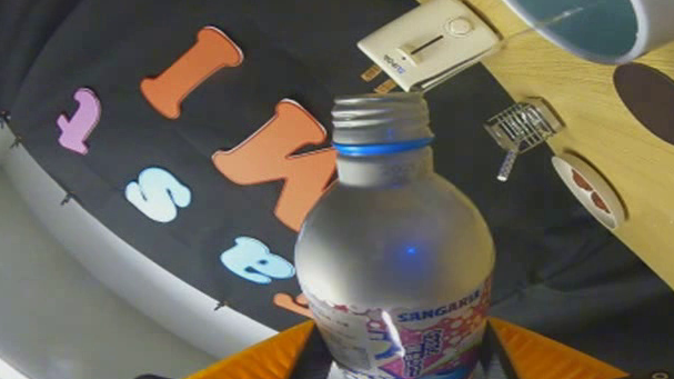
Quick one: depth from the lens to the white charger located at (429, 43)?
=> 42.4cm
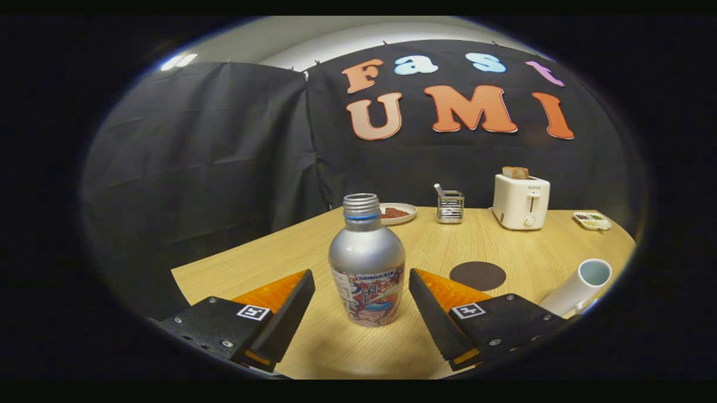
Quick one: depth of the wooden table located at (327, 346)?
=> 15.6cm
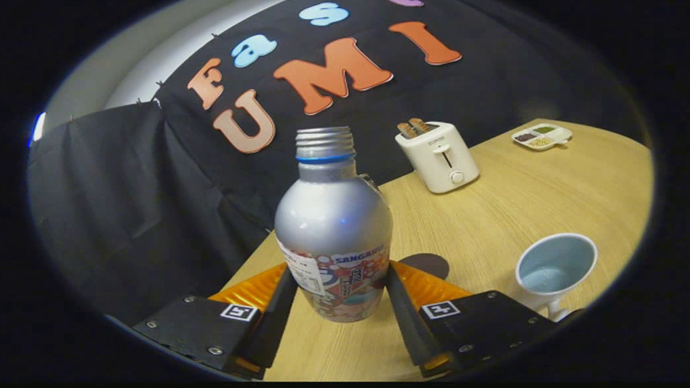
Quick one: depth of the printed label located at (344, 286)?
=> 11.1cm
